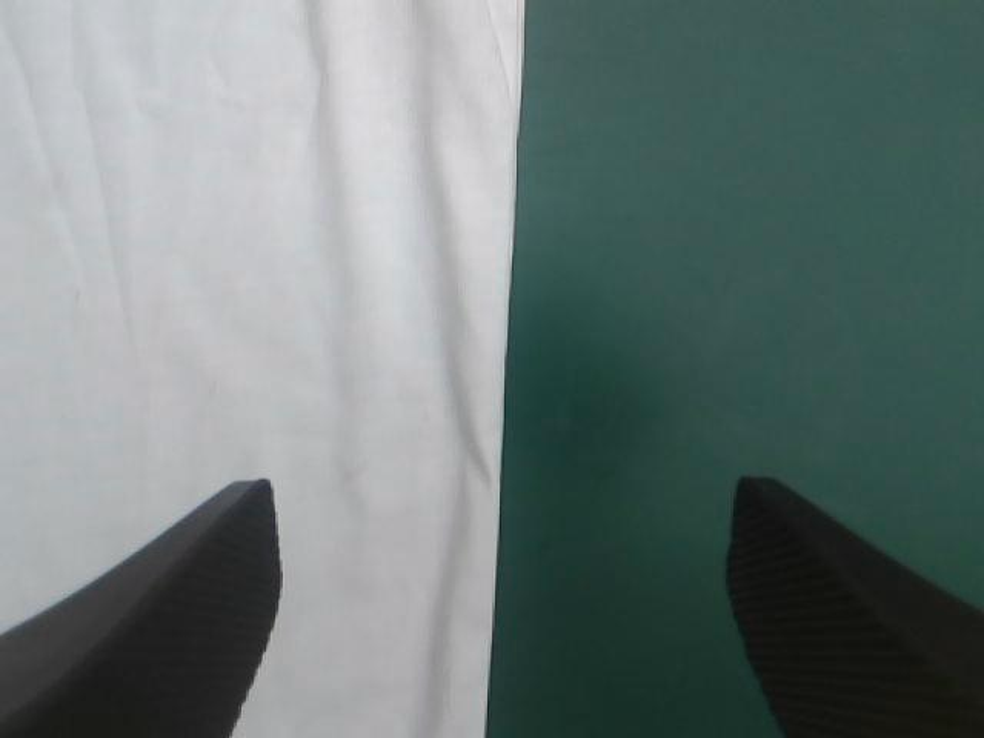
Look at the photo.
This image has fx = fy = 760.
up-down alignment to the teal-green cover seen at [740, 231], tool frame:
up: 1.7 cm
